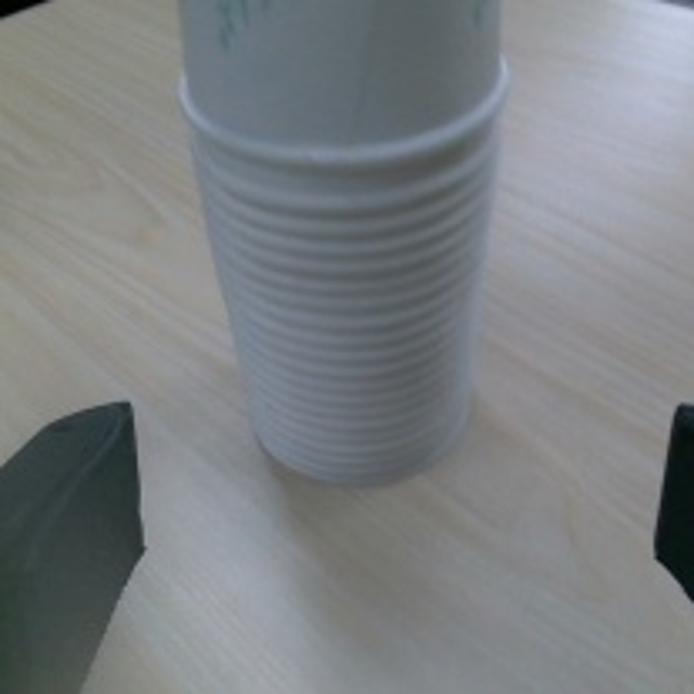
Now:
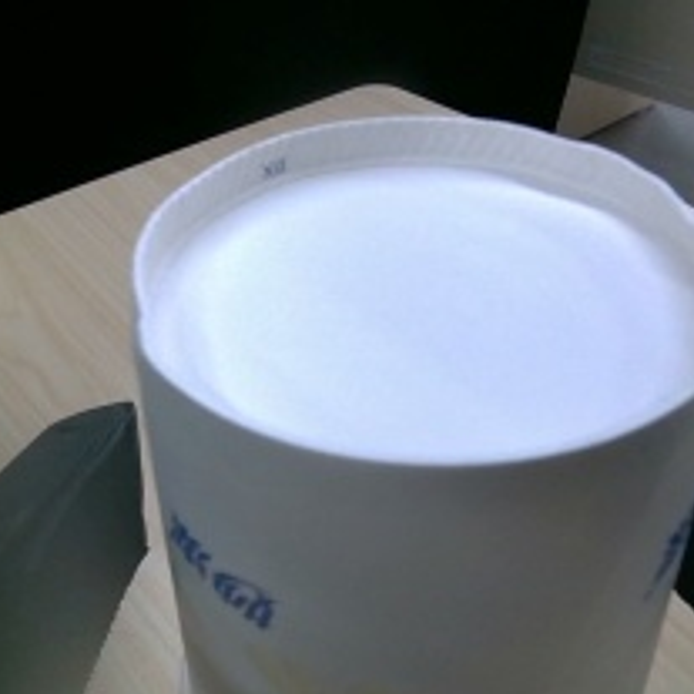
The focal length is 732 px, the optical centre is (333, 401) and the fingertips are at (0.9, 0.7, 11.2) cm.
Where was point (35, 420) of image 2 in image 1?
[13, 180]
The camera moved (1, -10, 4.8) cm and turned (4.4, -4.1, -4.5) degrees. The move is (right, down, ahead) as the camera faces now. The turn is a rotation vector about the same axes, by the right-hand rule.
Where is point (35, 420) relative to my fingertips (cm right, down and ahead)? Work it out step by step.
Match in image 1: (13, 180)
Lens distortion: small
With the camera's turn undone = (13, 180) rotated by (-4.4, 4.1, 4.5) degrees = (94, 224)
Shift in y = 224 - 420 = -196 px
Pixels from centre = 224 - 401 = -177 px
Depth = (focal length * move down - pixels from centre * move ahead) / shift = (732 * (-10) - (-177) * 4.8) / (-196) = (-7320 - (-849.6)) / (-196) = -6470.4 / (-196) = 33.0 cm
Right of the camera = (x - centre x) * depth / focal length = (35 - 333) * 33.0 / 732 = -13.4 cm
Down from the camera = (y - centre y) * depth / focal length = (420 - 401) * 33.0 / 732 = 0.9 cm
Offset = (right, down, depth) - fingertips = (-13.4, 0.9, 33.0) - (0.9, 0.7, 11.2) = (-14.3, 0.2, 21.8) cm
Between the fingers? no
